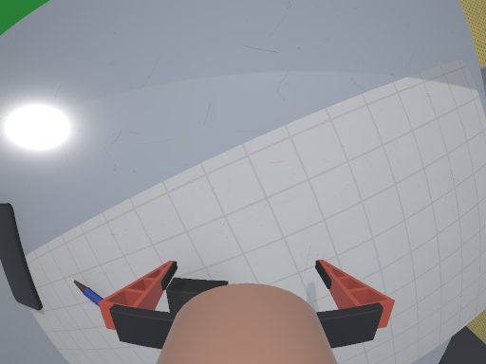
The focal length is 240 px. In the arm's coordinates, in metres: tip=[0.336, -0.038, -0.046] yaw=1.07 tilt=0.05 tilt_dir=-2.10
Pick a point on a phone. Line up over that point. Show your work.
Phone: at (16, 261)
Spot straight below the gripper: (247, 253)
Error right in the picture ≈ -0.288 m
Error up in the picture ≈ -0.045 m
Picture right, in the arm's axes = (cos(yaw), sin(yaw)) = (cos(1.07), sin(1.07)) = (0.480, 0.877)
Picture up, in the arm's axes = (-sin(yaw), cos(yaw)) = (-0.877, 0.480)
Move = error right * picture right + error up * picture up = -0.288 * (0.480, 0.877) + (-0.045) * (-0.877, 0.480) = (-0.099, -0.274) m
Target = tip + move = (0.336, -0.038) + (-0.099, -0.274) = (0.237, -0.312) m
Distance to move = sqrt((-0.099)^2 + (-0.274)^2) = 0.291 m
Already lined up (within 0.02 m)? 0.291 >= 0.02, so no
